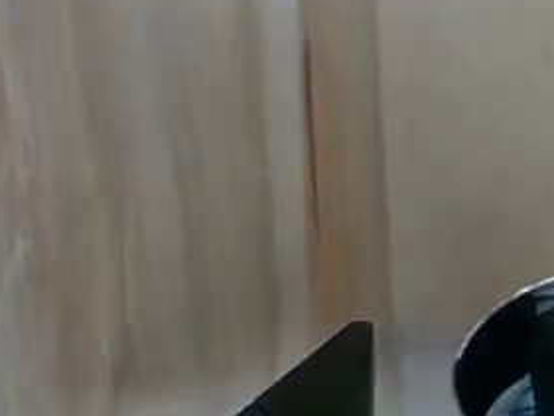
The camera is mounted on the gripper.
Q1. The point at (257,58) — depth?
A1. 10.3 cm

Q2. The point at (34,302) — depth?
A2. 10.9 cm

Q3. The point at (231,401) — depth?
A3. 11.2 cm

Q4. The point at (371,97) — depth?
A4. 10.4 cm

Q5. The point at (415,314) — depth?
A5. 11.0 cm

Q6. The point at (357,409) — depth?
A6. 8.1 cm

